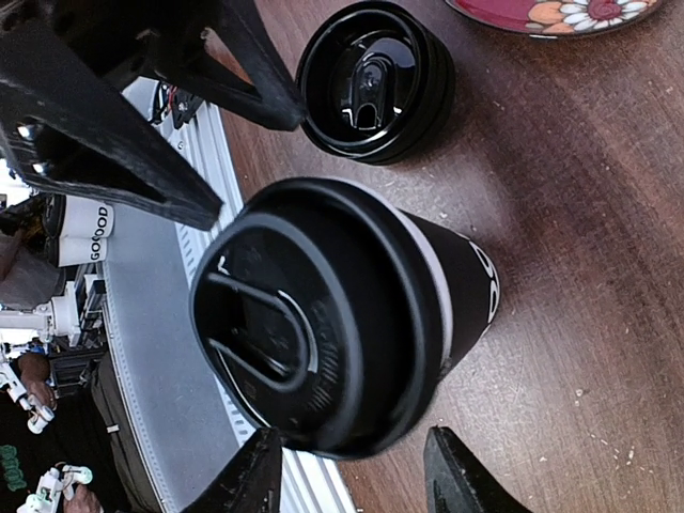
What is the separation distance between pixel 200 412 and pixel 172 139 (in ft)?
1.103

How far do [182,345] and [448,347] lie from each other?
385 mm

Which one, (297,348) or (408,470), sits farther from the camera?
(408,470)

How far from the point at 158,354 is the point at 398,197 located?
16.11 inches

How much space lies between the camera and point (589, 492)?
0.137 m

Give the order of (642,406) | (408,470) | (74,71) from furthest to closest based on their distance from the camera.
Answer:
(408,470), (642,406), (74,71)

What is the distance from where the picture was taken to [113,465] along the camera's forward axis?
0.693m

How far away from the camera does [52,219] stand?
1.588ft

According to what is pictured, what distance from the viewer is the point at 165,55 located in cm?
12.0

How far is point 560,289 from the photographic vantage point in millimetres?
157

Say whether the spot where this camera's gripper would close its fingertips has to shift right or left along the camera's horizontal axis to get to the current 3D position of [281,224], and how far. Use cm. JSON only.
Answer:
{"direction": "left", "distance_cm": 1.8}

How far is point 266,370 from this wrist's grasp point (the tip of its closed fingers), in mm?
34

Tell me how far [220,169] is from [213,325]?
261mm

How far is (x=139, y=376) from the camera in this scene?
20.05 inches

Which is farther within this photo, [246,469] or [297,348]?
[297,348]

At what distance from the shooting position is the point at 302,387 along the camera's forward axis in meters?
0.090

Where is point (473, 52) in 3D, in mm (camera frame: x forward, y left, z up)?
(180, -73, 117)

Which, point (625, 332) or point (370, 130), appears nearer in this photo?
point (625, 332)

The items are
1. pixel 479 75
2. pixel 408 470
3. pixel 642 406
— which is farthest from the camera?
pixel 408 470

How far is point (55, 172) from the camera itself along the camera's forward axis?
3.60 inches

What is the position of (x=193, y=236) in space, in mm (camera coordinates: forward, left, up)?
(365, 164, 18)

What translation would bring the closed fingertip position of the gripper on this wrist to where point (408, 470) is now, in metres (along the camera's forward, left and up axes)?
(0.117, -0.039, -0.090)

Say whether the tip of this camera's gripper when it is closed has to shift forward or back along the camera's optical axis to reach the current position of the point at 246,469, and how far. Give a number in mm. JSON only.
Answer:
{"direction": "back", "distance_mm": 23}

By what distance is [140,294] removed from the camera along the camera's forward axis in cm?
48.1

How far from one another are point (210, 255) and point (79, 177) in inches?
2.14

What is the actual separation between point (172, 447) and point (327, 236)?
0.528 meters

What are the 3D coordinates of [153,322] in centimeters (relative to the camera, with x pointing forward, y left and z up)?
(45.1, 27.1, -9.5)
